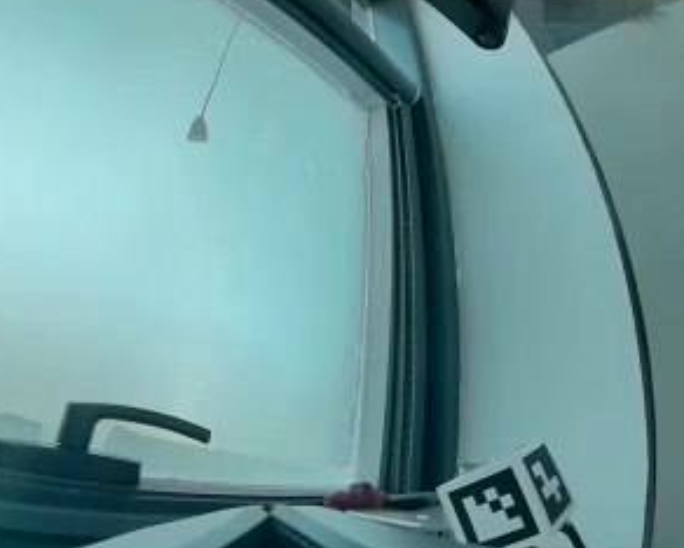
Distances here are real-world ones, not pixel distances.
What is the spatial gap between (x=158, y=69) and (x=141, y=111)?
0.082 metres

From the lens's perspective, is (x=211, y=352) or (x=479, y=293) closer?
(x=211, y=352)

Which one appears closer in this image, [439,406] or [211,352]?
[211,352]

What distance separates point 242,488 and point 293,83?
2.083 feet

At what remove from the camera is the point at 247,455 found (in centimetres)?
34.7

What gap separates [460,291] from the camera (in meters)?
0.596

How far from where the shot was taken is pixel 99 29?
1.141 ft

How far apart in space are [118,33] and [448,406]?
672mm

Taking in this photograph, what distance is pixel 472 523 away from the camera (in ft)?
0.705

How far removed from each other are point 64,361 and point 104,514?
0.447 feet

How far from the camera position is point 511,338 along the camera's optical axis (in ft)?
1.711

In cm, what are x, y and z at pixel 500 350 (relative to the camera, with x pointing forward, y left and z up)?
(52.3, -24.0, -10.7)

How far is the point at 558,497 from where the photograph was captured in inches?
8.63

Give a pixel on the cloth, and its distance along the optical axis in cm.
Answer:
(354,497), 30.8 cm

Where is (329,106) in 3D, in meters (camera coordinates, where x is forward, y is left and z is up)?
(0.669, 0.016, 0.319)

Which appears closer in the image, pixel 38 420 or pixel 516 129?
pixel 38 420

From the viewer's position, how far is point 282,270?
463 millimetres

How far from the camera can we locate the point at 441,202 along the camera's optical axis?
0.647 meters
